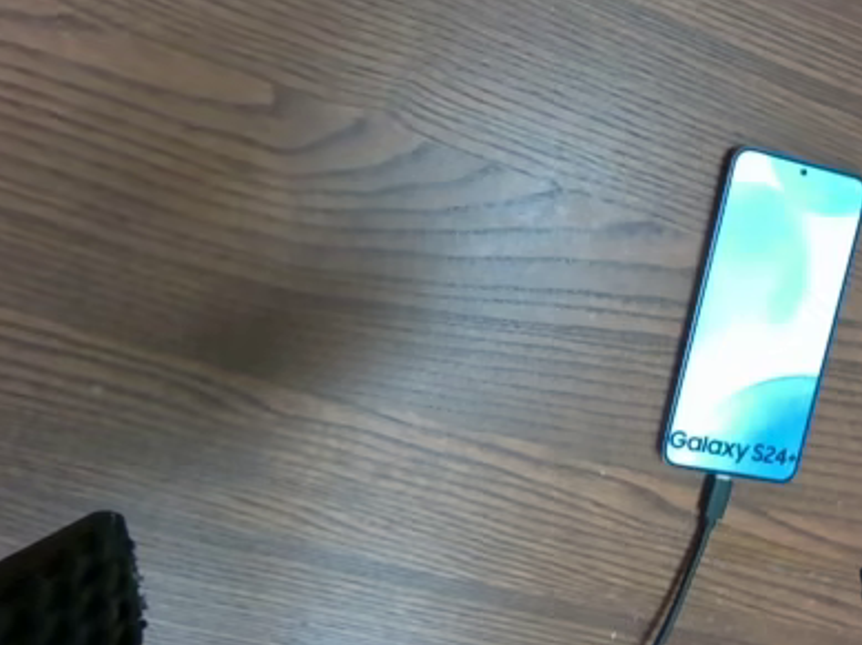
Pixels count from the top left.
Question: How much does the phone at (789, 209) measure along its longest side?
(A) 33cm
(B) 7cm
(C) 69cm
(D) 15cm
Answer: (D)

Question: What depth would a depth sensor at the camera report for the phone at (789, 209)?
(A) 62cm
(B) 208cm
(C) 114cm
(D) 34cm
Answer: (D)

